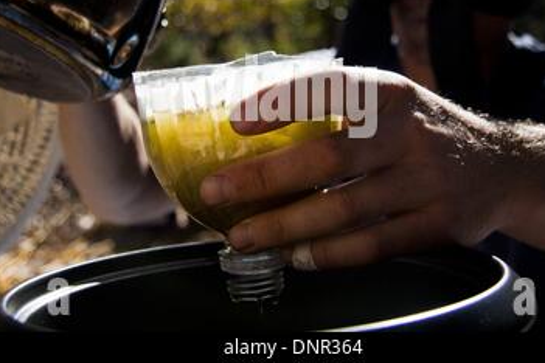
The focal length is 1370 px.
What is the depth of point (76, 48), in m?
0.817
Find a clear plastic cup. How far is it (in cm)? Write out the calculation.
Location: (218, 146)
Endpoints: (215, 65), (233, 298)
Size in the image = sqrt((233 - 215)**2 + (298 - 65)**2) = 234 px
Real size ~ 11.4 cm
Depth = focal length * real size / size in the image = 1370 * 11.4 / 234 = 66.7 cm
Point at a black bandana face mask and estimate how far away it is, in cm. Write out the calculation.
Location: (441, 16)
Endpoints: (348, 20), (527, 8)
Size in the image = sqrt((527 - 348)**2 + (20 - 8)**2) = 179 px
Real size ~ 17.2 cm
Depth = focal length * real size / size in the image = 1370 * 17.2 / 179 = 131.6 cm
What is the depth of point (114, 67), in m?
0.853
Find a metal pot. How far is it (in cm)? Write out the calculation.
Location: (298, 307)
Endpoints: (0, 303), (513, 293)
Size in the image = sqrt((513 - 0)**2 + (303 - 293)**2) = 513 px
Real size ~ 26.9 cm
Depth = focal length * real size / size in the image = 1370 * 26.9 / 513 = 71.8 cm
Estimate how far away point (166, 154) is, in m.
0.678
